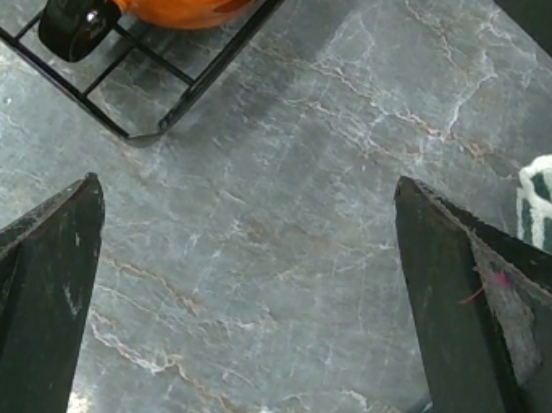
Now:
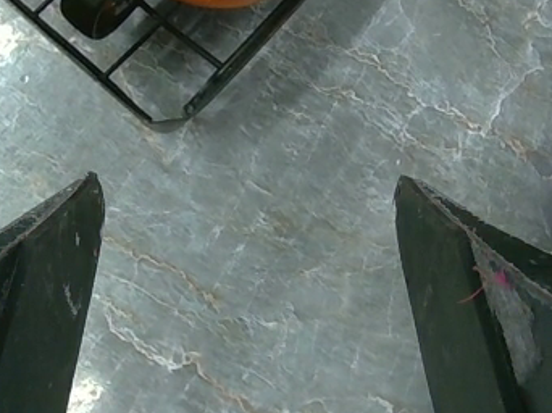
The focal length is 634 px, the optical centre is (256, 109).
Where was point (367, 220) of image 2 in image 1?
[335, 223]
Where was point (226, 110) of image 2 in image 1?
[199, 124]
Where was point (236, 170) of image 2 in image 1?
[210, 180]
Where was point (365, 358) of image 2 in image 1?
[338, 355]
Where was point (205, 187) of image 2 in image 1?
[182, 198]
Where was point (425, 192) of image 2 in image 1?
on the gripper
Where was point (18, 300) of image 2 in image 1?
on the gripper
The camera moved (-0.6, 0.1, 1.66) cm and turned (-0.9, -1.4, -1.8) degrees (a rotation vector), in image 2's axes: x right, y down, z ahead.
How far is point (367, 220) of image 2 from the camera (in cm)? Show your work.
Match in image 1: (335, 223)
Lens distortion: small
With the camera's turn undone = (335, 223) rotated by (0.9, 1.4, 1.8) degrees = (347, 216)
Disparity in x = 347 − 367 = -20 px
Pixels from centre = 347 − 256 = 91 px
Depth = (focal length × move right − pixels from centre × move ahead) / disparity = (634 × (-0.6) − 91 × 1.66) / (-20) = (-380.4 − 151.06) / (-20) = -531.46 / (-20) = 26.6 cm
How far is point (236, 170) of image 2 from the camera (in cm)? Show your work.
Match in image 1: (210, 180)
Lens distortion: small
With the camera's turn undone = (210, 180) rotated by (0.9, 1.4, 1.8) degrees = (224, 169)
Disparity in x = 224 − 236 = -12 px
Pixels from centre = 224 − 256 = -32 px
Depth = (focal length × move right − pixels from centre × move ahead) / disparity = (634 × (-0.6) − (-32) × 1.66) / (-12) = (-380.4 − (-53.12)) / (-12) = -327.28 / (-12) = 27.3 cm
